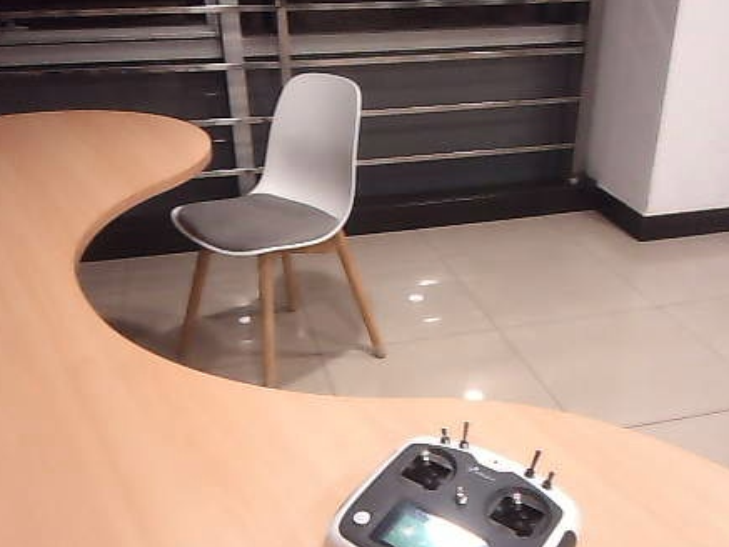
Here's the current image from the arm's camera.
i need the depth for the point at (451, 296)
Reply in plain English.
About 2.82 m from the camera.
How far is the point at (484, 42) from the point at (52, 394)? Reply in plain English.
roughly 2.85 m
depth of the point at (234, 386)
Reply in plain English.
It's 0.87 m away.
Give me the depth of the point at (416, 356). Reply in plain English.
2.44 m or so.
